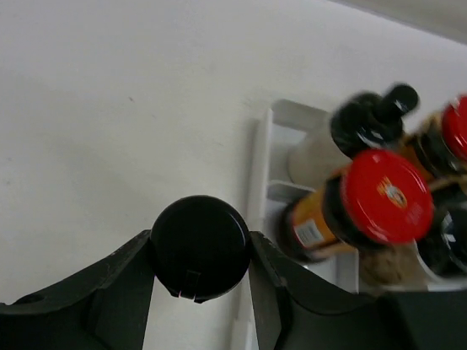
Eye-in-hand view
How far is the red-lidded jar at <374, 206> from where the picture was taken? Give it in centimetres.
It's roughly 21.1 cm from the lens.
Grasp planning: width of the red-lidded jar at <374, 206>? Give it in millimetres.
Best guess: 56 mm.
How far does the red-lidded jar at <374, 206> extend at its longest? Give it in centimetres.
That's around 12.8 cm.
